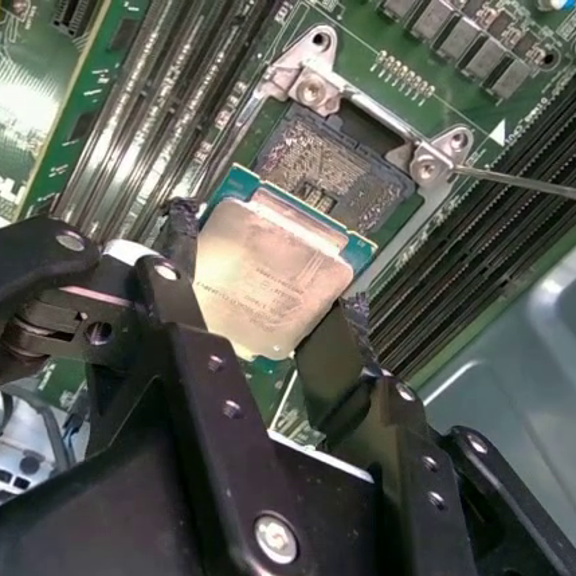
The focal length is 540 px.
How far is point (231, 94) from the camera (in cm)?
16.9
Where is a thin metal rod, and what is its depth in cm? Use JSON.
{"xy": [541, 185], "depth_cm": 13.8}
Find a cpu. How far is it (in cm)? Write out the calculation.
Location: (271, 275)
Opposite edges: (197, 235), (327, 310)
Size in the image = sqrt((327 - 197)**2 + (310 - 235)**2) = 150 px
Real size ~ 4.2 cm
Depth = focal length * real size / size in the image = 540 * 4.2 / 150 = 15.1 cm
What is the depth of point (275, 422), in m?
0.248
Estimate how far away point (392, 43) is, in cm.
15.9
